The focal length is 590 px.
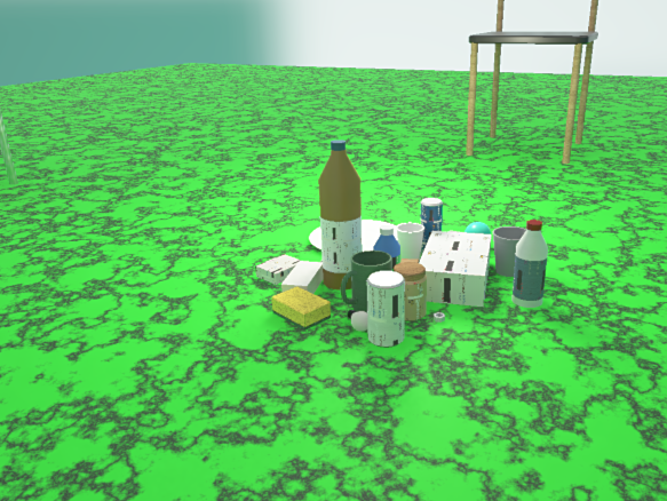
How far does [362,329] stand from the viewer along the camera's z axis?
1.08 meters

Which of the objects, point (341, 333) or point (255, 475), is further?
point (341, 333)

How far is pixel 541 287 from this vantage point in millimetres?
1140

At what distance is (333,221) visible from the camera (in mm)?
1206

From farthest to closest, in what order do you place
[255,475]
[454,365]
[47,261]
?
1. [47,261]
2. [454,365]
3. [255,475]

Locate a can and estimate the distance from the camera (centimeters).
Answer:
(430, 219), 136.9 centimeters

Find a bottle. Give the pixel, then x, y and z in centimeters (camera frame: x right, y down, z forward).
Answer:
[530, 267], at (38.2, 3.2, 111.8)

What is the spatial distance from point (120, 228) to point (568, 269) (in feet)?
3.91

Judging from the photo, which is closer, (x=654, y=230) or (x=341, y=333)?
(x=341, y=333)

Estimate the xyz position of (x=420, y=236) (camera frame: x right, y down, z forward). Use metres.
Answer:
(0.201, -0.033, 1.347)

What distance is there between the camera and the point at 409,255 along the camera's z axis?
4.472 ft

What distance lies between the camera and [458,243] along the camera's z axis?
129.8 centimetres

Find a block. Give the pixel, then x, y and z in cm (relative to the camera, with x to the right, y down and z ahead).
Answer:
[304, 277], at (-5.9, 5.6, 124.1)

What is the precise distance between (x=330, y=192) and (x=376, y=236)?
0.38 m

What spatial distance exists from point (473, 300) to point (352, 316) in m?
0.25

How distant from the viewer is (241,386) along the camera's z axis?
957 millimetres

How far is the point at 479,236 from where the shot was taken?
133.2cm

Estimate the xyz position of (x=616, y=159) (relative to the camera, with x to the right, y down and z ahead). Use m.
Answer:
(1.099, -0.354, 2.215)

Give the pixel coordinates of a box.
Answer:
[276, 269]

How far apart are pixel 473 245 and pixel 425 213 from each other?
14.9 cm

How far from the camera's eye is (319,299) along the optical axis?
1.15m
